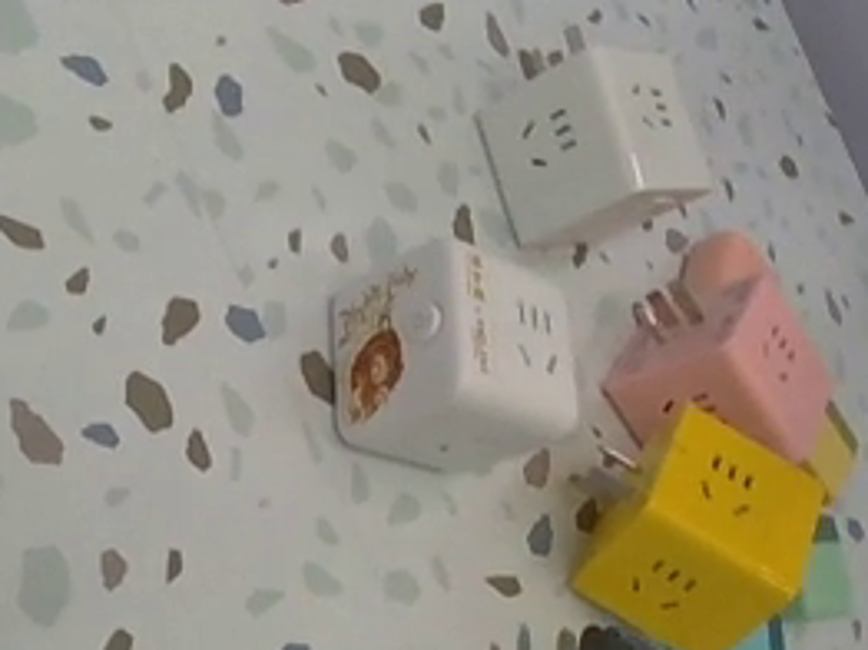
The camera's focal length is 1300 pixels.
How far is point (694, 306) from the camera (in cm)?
51.6
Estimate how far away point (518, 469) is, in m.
0.477
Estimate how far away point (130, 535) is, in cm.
35.8
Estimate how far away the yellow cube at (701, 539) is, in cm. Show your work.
Physical size ≈ 6.3 cm
Endpoints: (630, 496), (794, 596)
Size in the image = √((794 − 630)² + (596 − 496)²) = 192 px
Depth = focal length × physical size ÷ size in the image = 1300 × 6.3 ÷ 192 = 42.7 cm
